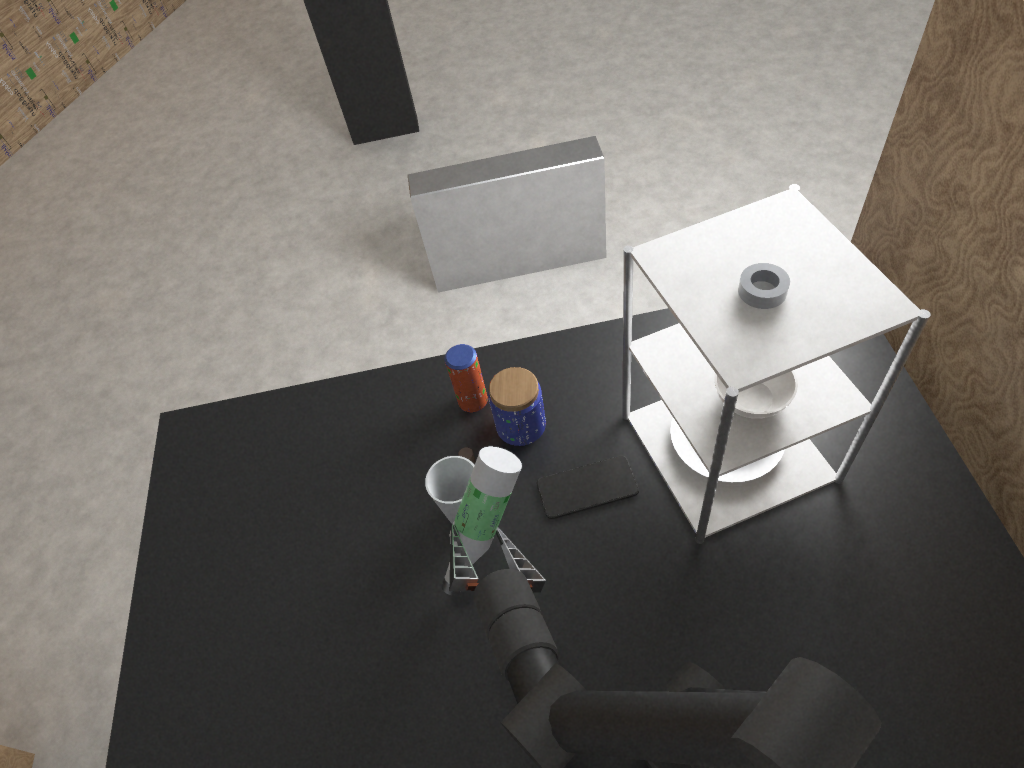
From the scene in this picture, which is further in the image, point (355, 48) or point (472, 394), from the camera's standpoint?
point (355, 48)

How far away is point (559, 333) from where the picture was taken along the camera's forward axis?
1.353 m

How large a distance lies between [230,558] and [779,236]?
3.116ft

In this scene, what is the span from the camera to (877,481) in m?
1.107

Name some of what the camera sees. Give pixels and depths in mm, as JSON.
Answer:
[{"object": "bottle", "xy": [484, 503], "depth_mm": 961}, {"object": "cup", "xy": [449, 483], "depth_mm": 1138}]

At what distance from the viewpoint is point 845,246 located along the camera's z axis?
875mm

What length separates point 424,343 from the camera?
252.1cm

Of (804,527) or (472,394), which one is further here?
(472,394)

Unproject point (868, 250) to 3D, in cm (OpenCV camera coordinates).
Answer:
(62.1, -23.2, 125.8)

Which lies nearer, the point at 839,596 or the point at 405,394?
the point at 839,596

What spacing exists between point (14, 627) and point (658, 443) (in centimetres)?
199.1

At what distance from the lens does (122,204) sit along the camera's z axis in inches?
126.18

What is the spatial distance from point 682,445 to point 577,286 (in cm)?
150.1

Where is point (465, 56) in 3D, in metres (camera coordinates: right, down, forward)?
(-0.231, -1.624, 3.581)

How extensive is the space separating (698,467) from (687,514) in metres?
0.077

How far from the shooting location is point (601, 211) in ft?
8.110

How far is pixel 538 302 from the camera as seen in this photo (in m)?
2.569

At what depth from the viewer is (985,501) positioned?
3.507ft
